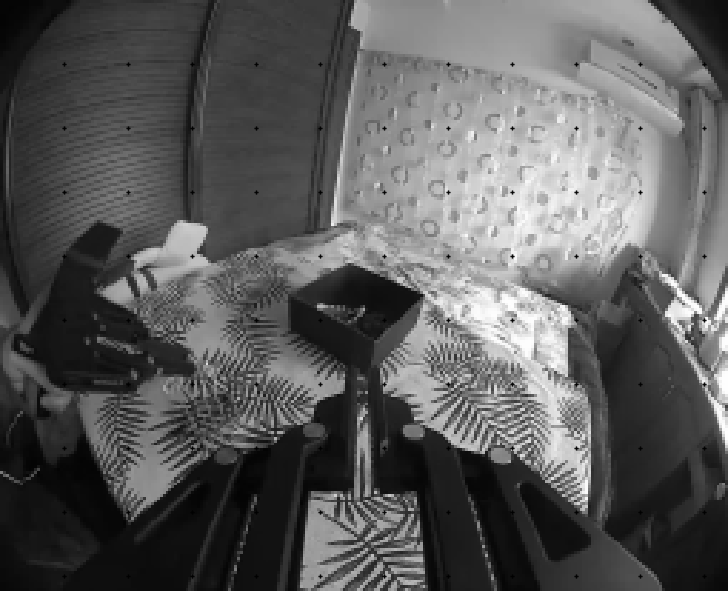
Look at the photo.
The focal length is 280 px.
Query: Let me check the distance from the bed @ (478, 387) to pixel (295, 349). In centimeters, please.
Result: Roughly 23.3 cm in a straight line.
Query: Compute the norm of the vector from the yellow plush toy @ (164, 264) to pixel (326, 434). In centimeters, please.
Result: Estimated: 75.1 cm.
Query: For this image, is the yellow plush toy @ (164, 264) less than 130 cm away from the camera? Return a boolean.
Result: True
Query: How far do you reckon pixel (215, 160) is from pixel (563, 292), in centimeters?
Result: Roughly 228.8 cm.
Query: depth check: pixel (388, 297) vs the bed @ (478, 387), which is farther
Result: Pixel (388, 297) is the more distant one.
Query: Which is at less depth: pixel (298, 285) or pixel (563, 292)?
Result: Pixel (298, 285).
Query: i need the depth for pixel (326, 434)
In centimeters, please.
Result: About 7.6 cm from the camera.
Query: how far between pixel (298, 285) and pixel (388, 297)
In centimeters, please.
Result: They're about 16.1 cm apart.
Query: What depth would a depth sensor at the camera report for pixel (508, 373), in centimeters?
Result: The camera is 34.4 cm from pixel (508, 373).
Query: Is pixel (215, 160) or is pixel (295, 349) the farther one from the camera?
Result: Pixel (215, 160), it's more distant.
